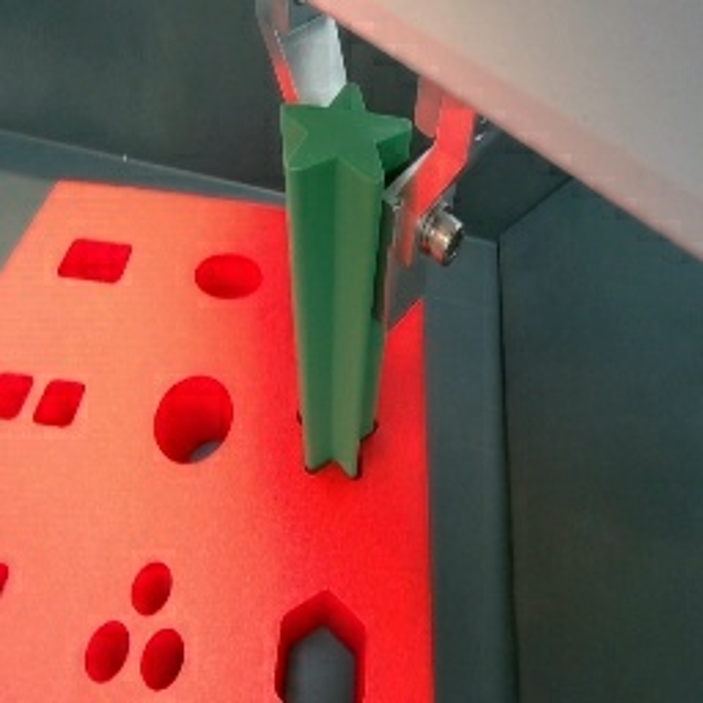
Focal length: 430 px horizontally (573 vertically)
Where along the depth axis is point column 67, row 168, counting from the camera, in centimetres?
Its depth is about 35.1 cm.
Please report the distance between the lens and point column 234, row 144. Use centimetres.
It's roughly 34.2 cm from the lens.
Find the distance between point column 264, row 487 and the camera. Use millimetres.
Roughly 186 mm from the viewpoint.
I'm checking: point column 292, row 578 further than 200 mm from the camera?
No
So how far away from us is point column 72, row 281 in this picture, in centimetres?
Looks like 23.1 cm.
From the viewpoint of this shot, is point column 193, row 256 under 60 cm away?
Yes
